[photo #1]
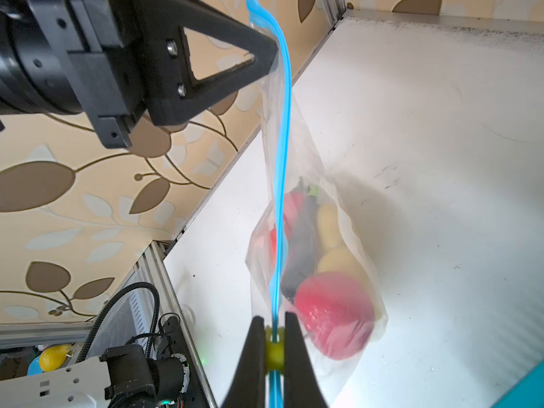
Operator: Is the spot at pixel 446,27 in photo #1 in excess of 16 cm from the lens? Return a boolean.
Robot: true
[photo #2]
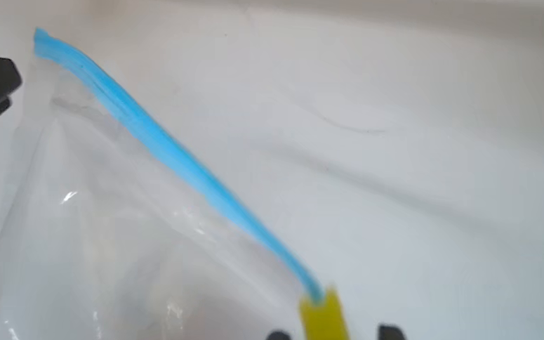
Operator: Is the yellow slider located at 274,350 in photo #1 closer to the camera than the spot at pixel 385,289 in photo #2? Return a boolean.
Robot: true
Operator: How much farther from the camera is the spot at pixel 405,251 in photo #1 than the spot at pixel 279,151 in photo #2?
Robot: 6.2 cm
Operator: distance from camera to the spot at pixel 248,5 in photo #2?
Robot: approx. 27.8 cm
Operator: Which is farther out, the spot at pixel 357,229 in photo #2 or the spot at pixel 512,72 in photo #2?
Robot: the spot at pixel 357,229 in photo #2
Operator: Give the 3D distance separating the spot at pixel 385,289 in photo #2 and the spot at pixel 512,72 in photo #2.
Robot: approx. 10.4 cm
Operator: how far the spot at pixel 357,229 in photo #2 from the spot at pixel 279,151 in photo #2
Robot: approx. 5.7 cm
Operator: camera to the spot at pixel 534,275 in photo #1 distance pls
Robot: approx. 24.2 cm
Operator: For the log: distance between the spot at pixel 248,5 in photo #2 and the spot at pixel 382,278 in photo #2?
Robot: approx. 16.5 cm
